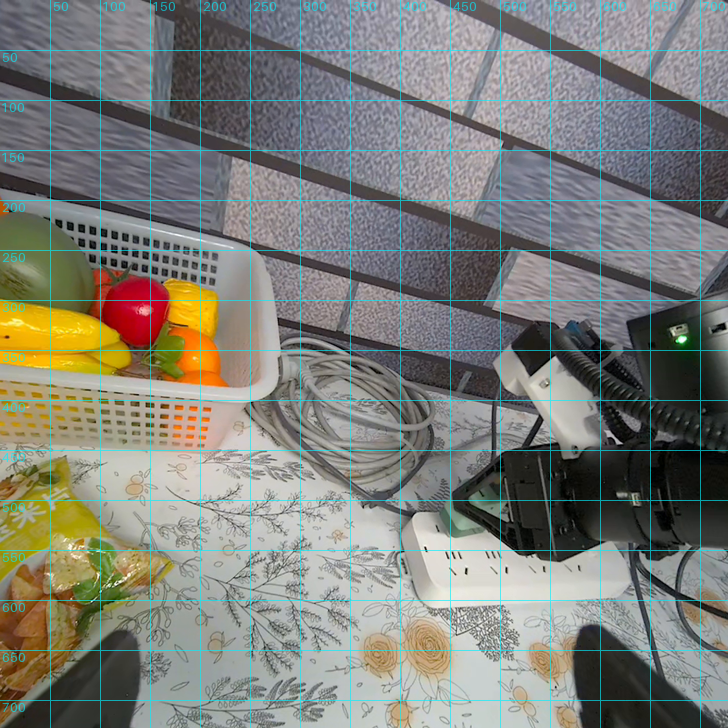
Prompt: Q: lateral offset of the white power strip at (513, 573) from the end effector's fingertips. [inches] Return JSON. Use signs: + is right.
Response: {"right_in": 6}

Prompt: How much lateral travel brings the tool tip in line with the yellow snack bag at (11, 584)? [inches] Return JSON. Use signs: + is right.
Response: {"right_in": -8}

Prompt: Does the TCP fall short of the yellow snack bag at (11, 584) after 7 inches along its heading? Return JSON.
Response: {"estimate": false}

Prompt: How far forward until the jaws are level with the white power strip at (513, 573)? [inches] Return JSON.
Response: {"estimate_in": 9}

